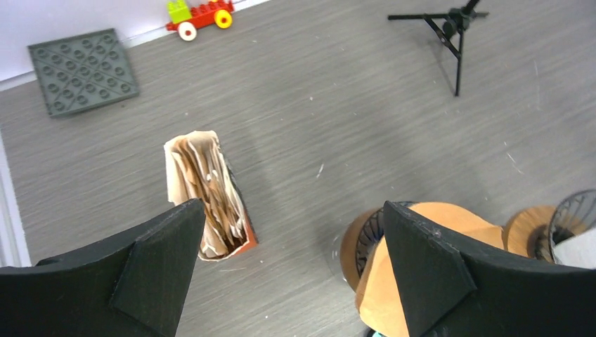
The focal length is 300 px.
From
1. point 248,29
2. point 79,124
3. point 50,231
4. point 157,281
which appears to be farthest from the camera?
point 248,29

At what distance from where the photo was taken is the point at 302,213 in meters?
0.452

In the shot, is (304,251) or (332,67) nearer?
(304,251)

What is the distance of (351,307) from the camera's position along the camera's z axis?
0.420 m

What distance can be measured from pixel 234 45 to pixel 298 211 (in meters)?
0.305

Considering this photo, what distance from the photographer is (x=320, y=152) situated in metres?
0.478

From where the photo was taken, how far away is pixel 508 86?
1.718 feet

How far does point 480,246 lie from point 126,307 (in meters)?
0.102

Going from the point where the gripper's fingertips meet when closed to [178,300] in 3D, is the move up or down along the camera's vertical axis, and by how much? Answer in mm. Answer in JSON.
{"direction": "down", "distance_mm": 33}

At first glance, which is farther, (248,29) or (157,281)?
(248,29)

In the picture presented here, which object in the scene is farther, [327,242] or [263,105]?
[263,105]

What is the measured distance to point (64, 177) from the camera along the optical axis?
451mm

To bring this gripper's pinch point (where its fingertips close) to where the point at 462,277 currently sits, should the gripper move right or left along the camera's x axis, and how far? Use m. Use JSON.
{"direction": "right", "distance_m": 0.045}

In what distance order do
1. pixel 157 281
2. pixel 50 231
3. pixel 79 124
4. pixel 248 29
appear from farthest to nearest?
pixel 248 29 > pixel 79 124 > pixel 50 231 > pixel 157 281

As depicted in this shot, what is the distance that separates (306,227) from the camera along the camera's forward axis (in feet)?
1.467

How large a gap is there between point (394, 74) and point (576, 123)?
31.9 cm

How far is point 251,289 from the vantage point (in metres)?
0.421

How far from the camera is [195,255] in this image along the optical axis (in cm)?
13.8

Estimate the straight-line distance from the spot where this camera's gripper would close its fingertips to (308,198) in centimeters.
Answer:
31.1

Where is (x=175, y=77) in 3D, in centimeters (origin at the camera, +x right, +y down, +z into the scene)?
(-20.3, -15.4, 50.1)

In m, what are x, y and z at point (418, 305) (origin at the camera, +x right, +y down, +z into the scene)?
(0.043, 0.048, 0.107)

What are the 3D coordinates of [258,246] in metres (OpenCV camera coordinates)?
(-0.056, 0.109, 0.437)

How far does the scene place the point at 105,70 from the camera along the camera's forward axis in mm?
484

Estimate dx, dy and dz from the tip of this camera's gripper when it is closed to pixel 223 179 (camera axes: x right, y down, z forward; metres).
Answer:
(-0.078, -0.008, 0.180)

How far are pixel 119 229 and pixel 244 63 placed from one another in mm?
325

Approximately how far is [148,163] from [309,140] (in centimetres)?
25.0

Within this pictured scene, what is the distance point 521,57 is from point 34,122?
32.64 inches
